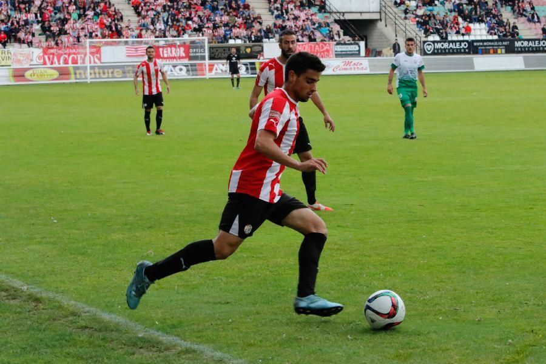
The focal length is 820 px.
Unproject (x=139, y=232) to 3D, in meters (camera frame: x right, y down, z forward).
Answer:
(-1.48, 0.55, 9.09)

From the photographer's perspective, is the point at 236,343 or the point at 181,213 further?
the point at 181,213

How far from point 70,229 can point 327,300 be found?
164 inches

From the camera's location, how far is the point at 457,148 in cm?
1605

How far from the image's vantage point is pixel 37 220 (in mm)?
9828

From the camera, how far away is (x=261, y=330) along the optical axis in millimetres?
5574

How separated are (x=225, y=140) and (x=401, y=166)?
5391 mm

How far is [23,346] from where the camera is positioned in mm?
5316

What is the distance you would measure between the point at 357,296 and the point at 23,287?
8.99 ft

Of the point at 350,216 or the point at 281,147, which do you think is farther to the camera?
the point at 350,216

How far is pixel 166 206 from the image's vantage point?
1066 centimetres

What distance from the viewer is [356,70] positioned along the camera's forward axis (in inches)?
1919

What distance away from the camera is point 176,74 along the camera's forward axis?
151 ft

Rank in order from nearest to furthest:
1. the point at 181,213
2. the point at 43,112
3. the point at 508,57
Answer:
1. the point at 181,213
2. the point at 43,112
3. the point at 508,57

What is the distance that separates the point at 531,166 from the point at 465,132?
5419mm

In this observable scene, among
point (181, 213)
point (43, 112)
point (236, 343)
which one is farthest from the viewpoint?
point (43, 112)

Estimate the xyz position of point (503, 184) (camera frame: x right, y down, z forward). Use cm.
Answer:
(336, 3, 1198)

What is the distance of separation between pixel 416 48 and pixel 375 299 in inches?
2081

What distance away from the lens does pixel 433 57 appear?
49.0 meters

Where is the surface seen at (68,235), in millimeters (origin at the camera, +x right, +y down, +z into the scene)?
(-2225, 583, 8938)

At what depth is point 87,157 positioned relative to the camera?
1584cm

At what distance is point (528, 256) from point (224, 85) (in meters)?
34.1

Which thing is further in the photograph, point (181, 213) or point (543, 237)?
point (181, 213)
